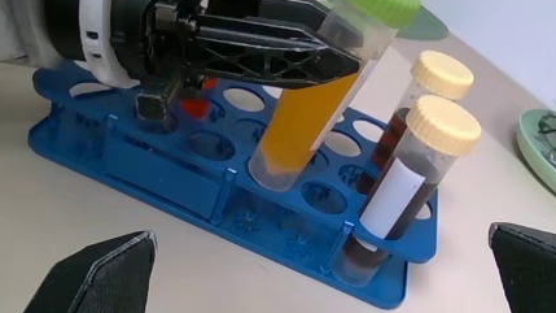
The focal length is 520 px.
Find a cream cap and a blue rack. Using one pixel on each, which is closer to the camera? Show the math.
Cream cap: pixel (437, 121), depth ~ 22.7 cm
Blue rack: pixel (184, 168), depth ~ 28.0 cm
Depths: 22.7 < 28.0
Answer: cream cap
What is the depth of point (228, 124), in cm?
30.4
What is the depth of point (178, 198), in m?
0.29
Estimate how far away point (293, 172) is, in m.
0.28
